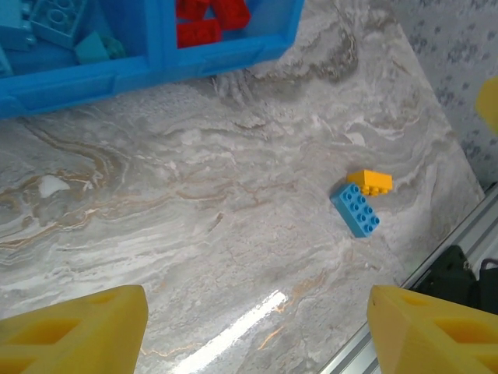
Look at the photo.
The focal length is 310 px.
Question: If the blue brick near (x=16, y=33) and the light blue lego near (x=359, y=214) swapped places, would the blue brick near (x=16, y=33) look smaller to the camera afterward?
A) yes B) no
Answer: A) yes

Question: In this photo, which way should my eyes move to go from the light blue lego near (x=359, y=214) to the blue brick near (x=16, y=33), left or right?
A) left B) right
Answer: A) left

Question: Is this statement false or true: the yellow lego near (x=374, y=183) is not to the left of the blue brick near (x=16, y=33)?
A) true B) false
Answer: A) true

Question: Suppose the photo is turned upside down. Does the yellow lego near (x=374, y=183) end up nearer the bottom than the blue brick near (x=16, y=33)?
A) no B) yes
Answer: A) no

